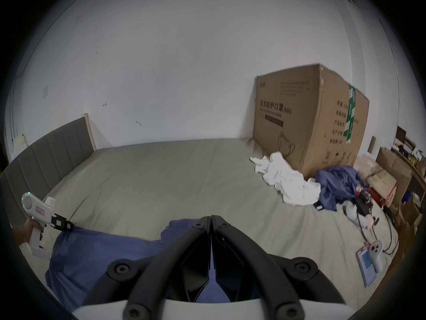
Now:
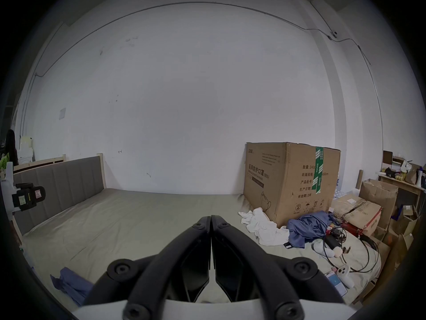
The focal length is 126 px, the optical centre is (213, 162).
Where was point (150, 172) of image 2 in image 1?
[140, 120]
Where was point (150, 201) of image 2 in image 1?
[141, 153]
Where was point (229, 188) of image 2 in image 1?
[235, 132]
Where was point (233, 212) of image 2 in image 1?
[243, 158]
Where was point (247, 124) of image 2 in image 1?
[256, 55]
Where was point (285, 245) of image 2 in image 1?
[315, 205]
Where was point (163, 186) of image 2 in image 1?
[157, 133]
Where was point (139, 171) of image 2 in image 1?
[127, 122]
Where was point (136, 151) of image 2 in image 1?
[122, 99]
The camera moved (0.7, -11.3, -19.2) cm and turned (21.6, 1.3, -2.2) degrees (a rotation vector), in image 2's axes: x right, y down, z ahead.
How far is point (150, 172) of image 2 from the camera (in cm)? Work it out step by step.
Match in image 1: (140, 120)
Lens distortion: too large to triangulate
Depth by eye ≈ 109.7 cm
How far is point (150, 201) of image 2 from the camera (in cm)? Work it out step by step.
Match in image 1: (141, 153)
Lens distortion: too large to triangulate
Depth by eye ≈ 91.0 cm
